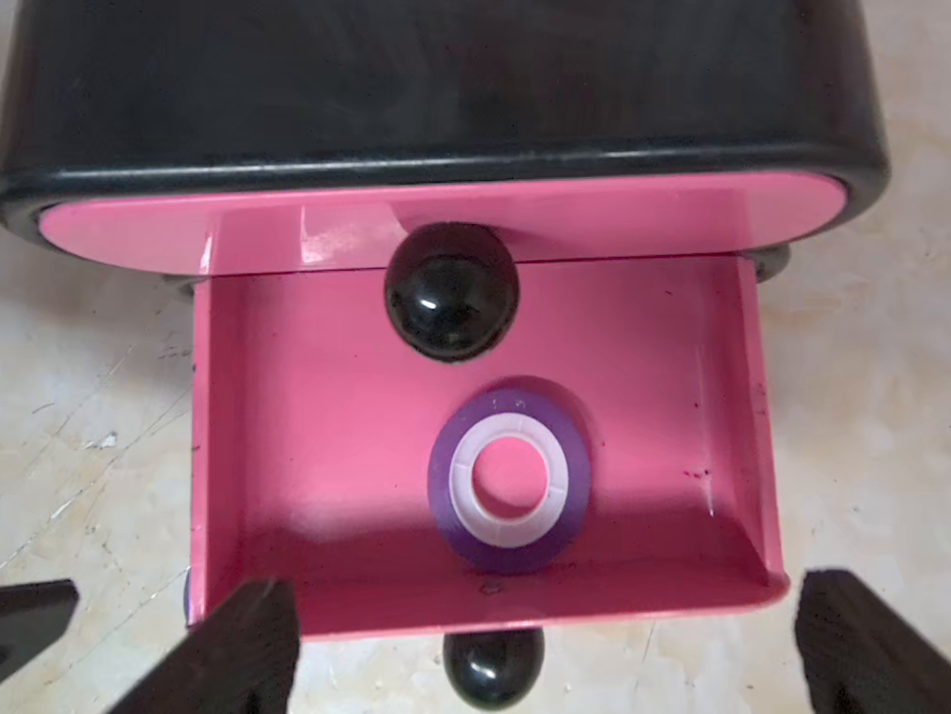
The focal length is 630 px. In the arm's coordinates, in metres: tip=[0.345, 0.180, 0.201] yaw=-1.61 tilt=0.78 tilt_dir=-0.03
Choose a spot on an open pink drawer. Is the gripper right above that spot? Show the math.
Open pink drawer: pixel (315, 456)
Where the gripper would land: (544, 553)
Offset right in the picture ≈ -0.079 m
Offset up in the picture ≈ 0.029 m
Picture right, in the arm's axes = (cos(yaw), sin(yaw)) = (cos(-1.61), sin(-1.61)) = (-0.039, -0.999)
Picture up, in the arm's axes = (-sin(yaw), cos(yaw)) = (0.999, -0.039)
Move = offset right * picture right + offset up * picture up = -0.079 * (-0.039, -0.999) + 0.029 * (0.999, -0.039) = (0.032, 0.078) m
Target = tip + move = (0.345, 0.180) + (0.032, 0.078) = (0.377, 0.258) m
Length of the move = sqrt(0.032^2 + 0.078^2) = 0.084 m
Lined up (within 0.02 m)? 0.084 >= 0.02, so no
